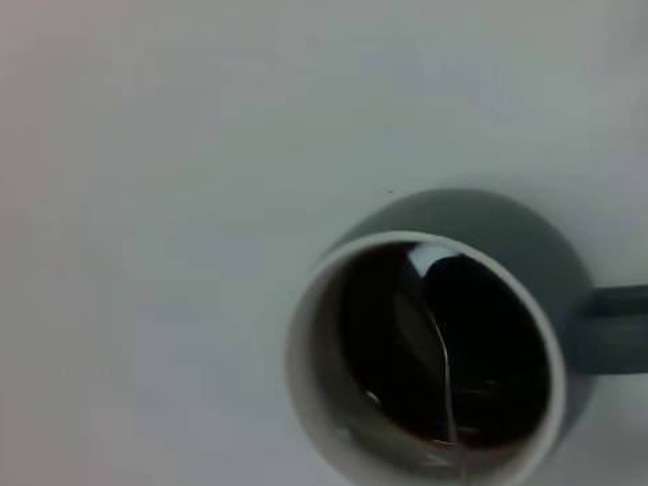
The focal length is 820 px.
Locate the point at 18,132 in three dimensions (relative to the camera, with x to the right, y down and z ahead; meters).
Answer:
(-0.133, -0.048, 0.358)

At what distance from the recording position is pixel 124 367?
35.6cm

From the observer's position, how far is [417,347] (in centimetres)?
29.8

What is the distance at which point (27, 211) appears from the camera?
0.363 metres

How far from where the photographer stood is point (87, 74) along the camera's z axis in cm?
34.2

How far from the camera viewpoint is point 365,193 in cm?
30.8

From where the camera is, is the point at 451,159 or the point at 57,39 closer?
the point at 451,159

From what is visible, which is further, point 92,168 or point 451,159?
point 92,168

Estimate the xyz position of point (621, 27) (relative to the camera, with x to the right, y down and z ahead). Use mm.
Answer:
(96, -69, 272)

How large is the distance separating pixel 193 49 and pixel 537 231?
14.9 cm

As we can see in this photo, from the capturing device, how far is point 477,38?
28.8 centimetres

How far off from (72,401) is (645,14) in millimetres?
278

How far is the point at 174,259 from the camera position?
1.117ft

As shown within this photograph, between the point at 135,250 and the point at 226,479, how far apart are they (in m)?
0.105

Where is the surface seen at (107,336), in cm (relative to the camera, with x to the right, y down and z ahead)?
(-9.5, 4.1, 35.7)

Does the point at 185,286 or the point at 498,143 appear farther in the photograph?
the point at 185,286

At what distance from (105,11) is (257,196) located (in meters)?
0.098

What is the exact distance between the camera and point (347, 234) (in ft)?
1.007

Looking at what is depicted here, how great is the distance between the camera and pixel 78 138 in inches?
13.70

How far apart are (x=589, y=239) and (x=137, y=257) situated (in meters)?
0.181

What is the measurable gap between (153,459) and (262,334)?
0.267 feet
